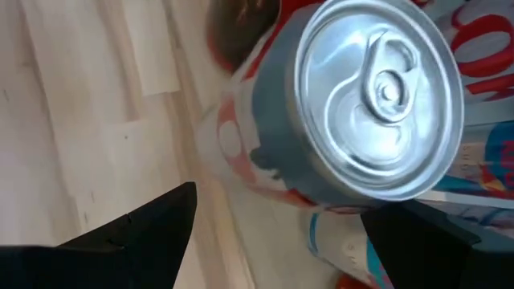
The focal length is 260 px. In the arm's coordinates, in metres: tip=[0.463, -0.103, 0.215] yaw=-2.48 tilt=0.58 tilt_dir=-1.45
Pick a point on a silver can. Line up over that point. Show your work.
Silver can: pixel (331, 128)
Where the gripper would land: (280, 190)
Gap right in the image ≈ -0.006 m, after correcting for the viewing angle (in raw pixels, the point is right of the landing spot)
Gap up in the image ≈ 0.016 m
Image right, in the arm's axes = (cos(yaw), sin(yaw)) = (cos(-2.48), sin(-2.48)) = (-0.789, -0.614)
Image up, in the arm's axes = (-sin(yaw), cos(yaw)) = (0.614, -0.789)
Move = gap right · image right + gap up · image up = -0.006 · (-0.789, -0.614) + 0.016 · (0.614, -0.789) = (0.015, -0.009) m
Goal = tip + move = (0.463, -0.103) + (0.015, -0.009) = (0.478, -0.112) m
Distance to move = √(0.015² + (-0.009)²) = 0.017 m
Lined up before the move (within 0.02 m)? 0.017 < 0.02, so yes
